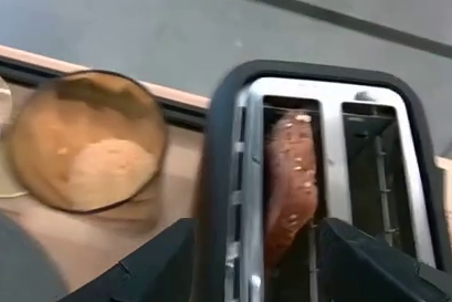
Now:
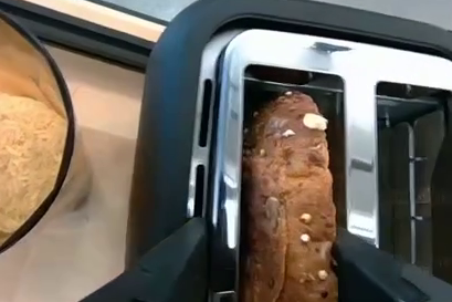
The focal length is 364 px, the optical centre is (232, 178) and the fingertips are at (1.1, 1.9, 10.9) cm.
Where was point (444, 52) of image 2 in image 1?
[388, 85]
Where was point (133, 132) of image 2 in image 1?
[191, 175]
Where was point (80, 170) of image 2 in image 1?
[153, 202]
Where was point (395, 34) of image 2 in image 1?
[354, 77]
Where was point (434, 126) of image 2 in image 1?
[390, 133]
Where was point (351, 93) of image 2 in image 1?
[326, 110]
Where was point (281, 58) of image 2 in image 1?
[283, 91]
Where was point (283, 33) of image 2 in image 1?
[284, 78]
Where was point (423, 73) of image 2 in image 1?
[374, 97]
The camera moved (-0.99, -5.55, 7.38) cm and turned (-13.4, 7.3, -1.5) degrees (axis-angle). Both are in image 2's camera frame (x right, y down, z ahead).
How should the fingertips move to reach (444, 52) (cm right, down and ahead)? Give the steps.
Same point in image 1: (388, 85)
Lens distortion: small
With the camera's turn undone = (388, 85) rotated by (13.4, -7.3, 1.5) degrees = (350, -2)
Parallax in x = 350 − 444 = -94 px
Pixels from centre = 350 − 232 = 118 px
Depth = (focal length × move right − pixels from centre × move ahead) / parallax = (364 × (-0.99) − 118 × 7.38) / (-94) = (-360.36 − 870.84) / (-94) = -1231.2 / (-94) = 13.1 cm
Right of the camera = (x − centre x) × depth / focal length = (444 − 232) × 13.1 / 364 = 7.6 cm
Down from the camera = (y − centre y) × depth / focal length = (52 − 178) × 13.1 / 364 = -4.5 cm
From the fingertips = (right, down, depth) − fingertips = (7.6, -4.5, 13.1) − (1.1, 1.9, 10.9) = (6.5, -6.4, 2.2) cm
Between the fingers? no
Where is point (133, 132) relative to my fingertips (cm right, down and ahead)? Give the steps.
Same point in image 1: (191, 175)
Lens distortion: small
With the camera's turn undone = (191, 175) rotated by (13.4, -7.3, 1.5) degrees = (142, 85)
Parallax in y = 85 − 132 = -47 px
Pixels from centre = 85 − 178 = -93 px
Depth = (focal length × move down − pixels from centre × move ahead) / parallax = (364 × (-5.55) − (-93) × 7.38) / (-47) = (-2020.2 − (-686.34)) / (-47) = -1333.86 / (-47) = 28.4 cm
Right of the camera = (x − centre x) × depth / focal length = (133 − 232) × 28.4 / 364 = -7.7 cm
Down from the camera = (y − centre y) × depth / focal length = (132 − 178) × 28.4 / 364 = -3.6 cm
From the fingertips = (right, down, depth) − fingertips = (-7.7, -3.6, 28.4) − (1.1, 1.9, 10.9) = (-8.8, -5.5, 17.5) cm
Between the fingers? no
